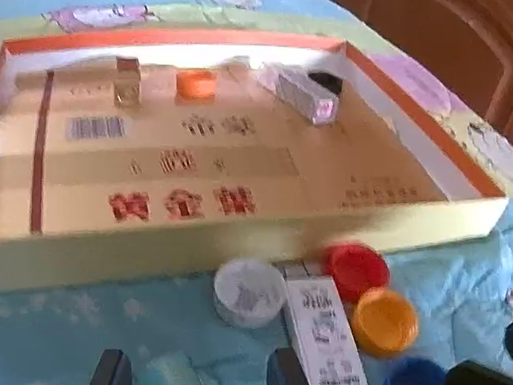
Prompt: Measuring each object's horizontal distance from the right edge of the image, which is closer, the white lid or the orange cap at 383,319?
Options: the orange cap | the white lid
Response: the orange cap

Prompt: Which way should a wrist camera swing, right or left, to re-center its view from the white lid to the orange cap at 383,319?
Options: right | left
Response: right

